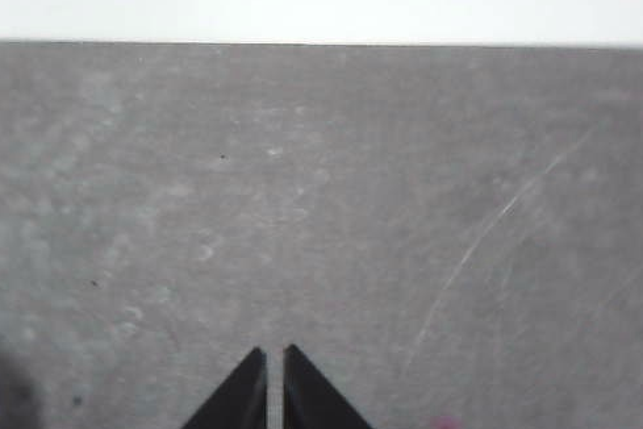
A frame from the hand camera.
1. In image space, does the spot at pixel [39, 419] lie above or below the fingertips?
below
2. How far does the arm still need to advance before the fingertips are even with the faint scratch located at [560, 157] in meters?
around 0.330 m
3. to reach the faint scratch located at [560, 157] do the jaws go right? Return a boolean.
true
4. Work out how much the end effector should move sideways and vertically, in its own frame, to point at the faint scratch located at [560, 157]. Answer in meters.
right 0.216 m, down 0.042 m
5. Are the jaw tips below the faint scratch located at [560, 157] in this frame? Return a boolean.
true
